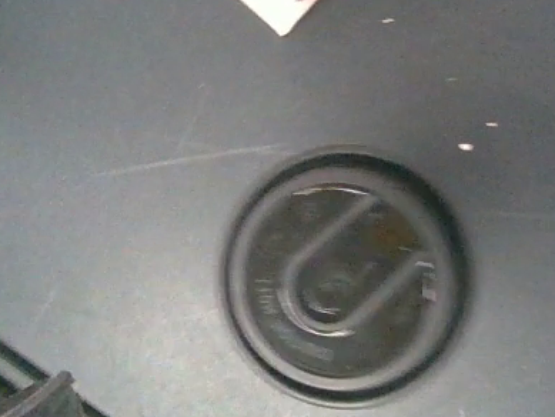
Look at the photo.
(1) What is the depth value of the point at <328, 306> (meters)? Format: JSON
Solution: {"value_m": 0.176}
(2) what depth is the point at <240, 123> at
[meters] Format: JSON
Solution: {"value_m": 0.314}
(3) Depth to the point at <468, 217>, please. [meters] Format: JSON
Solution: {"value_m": 0.280}
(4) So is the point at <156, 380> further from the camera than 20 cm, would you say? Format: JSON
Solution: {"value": true}
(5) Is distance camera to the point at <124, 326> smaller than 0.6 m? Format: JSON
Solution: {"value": true}
